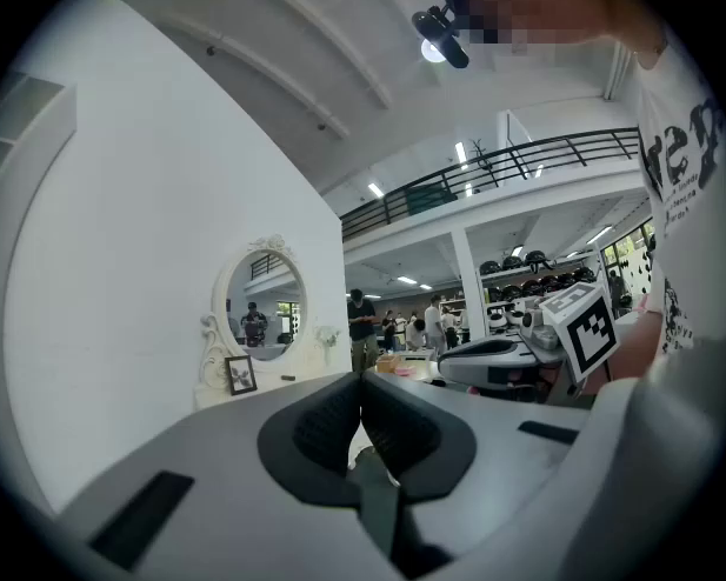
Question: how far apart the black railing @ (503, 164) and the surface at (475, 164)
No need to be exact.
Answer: 57 centimeters.

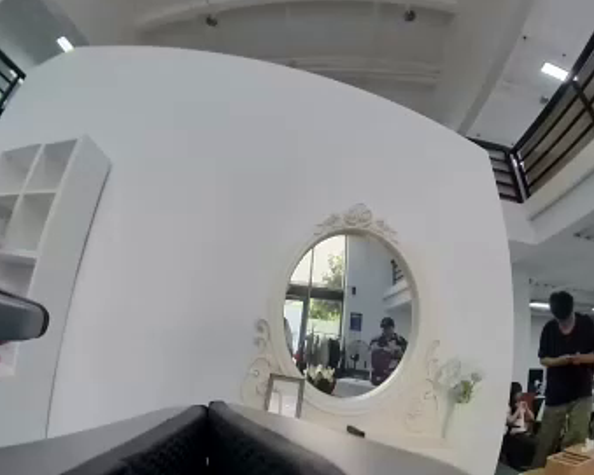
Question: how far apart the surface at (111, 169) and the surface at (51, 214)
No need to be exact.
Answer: 46 centimeters.

